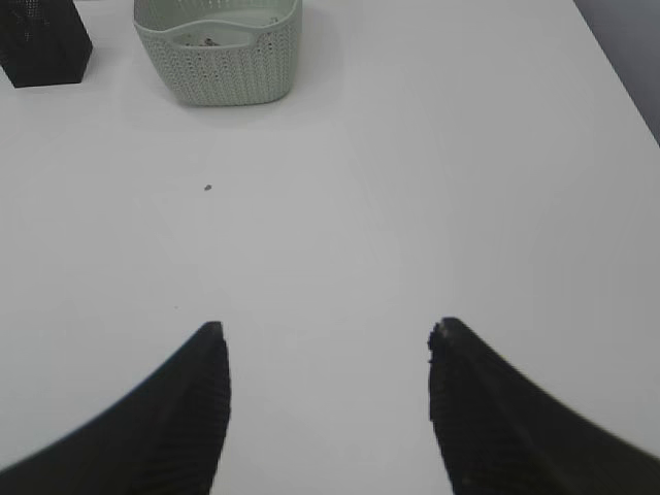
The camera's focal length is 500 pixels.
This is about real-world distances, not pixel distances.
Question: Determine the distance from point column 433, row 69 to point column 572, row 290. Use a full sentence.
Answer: distance from point column 433, row 69 to point column 572, row 290 is roughly 11.1 inches

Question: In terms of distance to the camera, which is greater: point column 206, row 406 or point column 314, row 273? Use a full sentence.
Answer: Between point column 206, row 406 and point column 314, row 273, the greater distance from the camera belongs to point column 314, row 273.

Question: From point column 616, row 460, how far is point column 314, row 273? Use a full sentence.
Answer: The estimated distance from point column 314, row 273 to point column 616, row 460 is 13.0 inches.

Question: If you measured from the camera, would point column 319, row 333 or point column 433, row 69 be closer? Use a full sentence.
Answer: Point column 319, row 333 and point column 433, row 69 differ in depth, and the closer of them is point column 319, row 333.

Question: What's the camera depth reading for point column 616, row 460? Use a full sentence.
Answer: Looking through the camera, point column 616, row 460 is about 2.6 inches away.

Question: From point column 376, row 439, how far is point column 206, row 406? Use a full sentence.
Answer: The distance separating point column 376, row 439 and point column 206, row 406 is roughly 9.7 inches.

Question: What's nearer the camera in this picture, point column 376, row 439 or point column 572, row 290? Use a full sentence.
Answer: Of point column 376, row 439 and point column 572, row 290, the lower depth value goes to point column 376, row 439.

